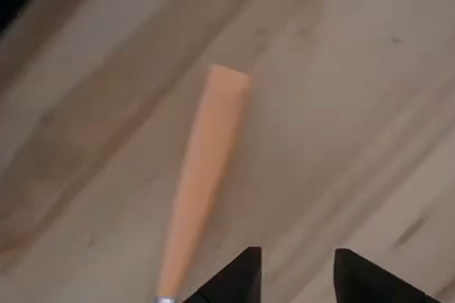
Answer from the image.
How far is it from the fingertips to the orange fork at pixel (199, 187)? 7.8 centimetres
